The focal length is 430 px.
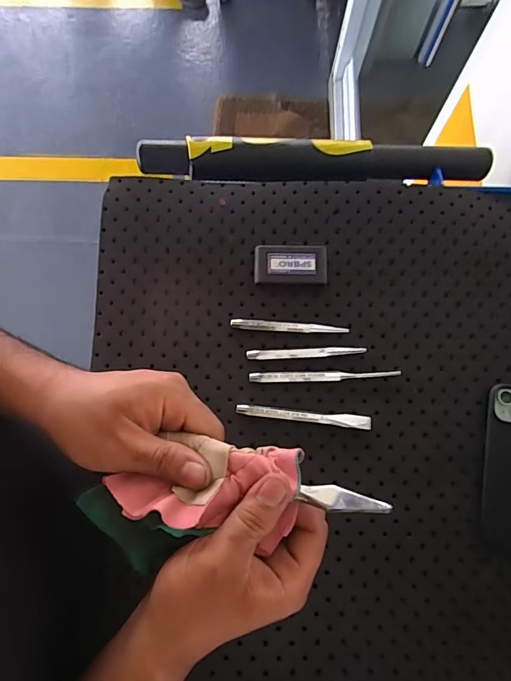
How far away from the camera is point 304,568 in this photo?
0.231m

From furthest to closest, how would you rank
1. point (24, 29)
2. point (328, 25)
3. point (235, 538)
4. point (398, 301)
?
point (328, 25) > point (24, 29) > point (398, 301) > point (235, 538)

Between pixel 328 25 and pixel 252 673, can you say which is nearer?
pixel 252 673

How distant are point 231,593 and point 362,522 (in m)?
0.200

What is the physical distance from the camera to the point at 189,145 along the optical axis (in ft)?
1.851

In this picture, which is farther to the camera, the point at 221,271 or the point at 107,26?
the point at 107,26

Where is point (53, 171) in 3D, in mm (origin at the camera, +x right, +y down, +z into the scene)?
(-793, -640, 1727)

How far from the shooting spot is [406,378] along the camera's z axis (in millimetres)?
437

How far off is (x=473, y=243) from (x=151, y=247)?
0.346 meters

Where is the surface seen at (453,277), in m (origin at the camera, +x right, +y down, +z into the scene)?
(0.207, -0.061, 0.476)

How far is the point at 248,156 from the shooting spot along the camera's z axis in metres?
0.574

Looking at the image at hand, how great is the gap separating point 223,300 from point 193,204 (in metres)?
0.113

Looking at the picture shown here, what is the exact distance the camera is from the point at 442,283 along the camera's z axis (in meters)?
0.472

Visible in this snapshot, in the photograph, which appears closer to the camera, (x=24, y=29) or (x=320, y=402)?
(x=320, y=402)

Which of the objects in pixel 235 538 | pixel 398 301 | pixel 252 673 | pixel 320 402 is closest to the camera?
pixel 235 538

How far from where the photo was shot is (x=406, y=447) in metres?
0.413

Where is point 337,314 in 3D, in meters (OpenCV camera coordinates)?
(0.084, -0.023, 0.459)

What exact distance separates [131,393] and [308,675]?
28.3 cm

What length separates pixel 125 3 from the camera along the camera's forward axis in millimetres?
2253

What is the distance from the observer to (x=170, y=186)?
483 millimetres

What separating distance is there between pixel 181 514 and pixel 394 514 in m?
0.233

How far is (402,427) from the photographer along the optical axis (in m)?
0.419

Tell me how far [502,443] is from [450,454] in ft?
0.155
